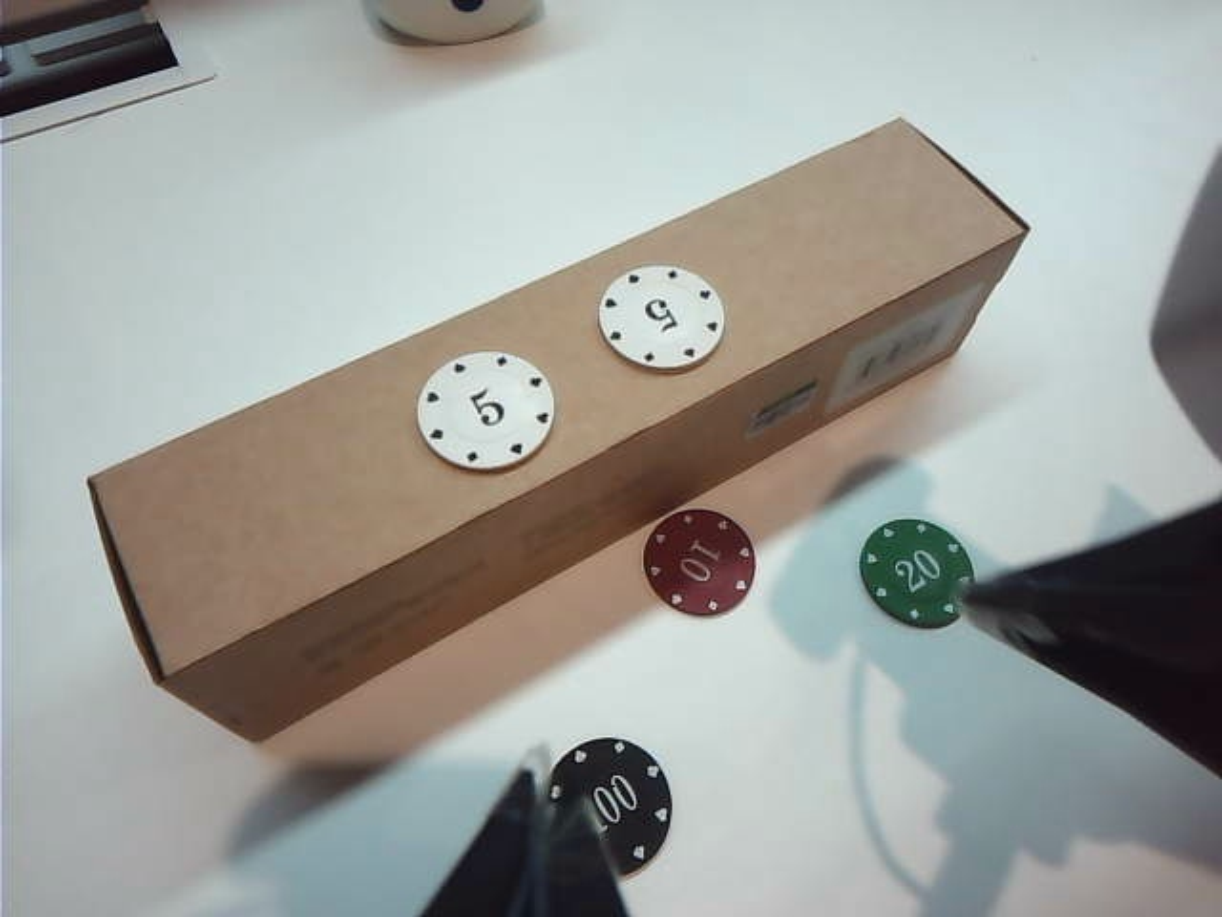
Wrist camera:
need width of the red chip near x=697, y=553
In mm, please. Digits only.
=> 39
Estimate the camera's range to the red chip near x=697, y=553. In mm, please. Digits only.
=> 300
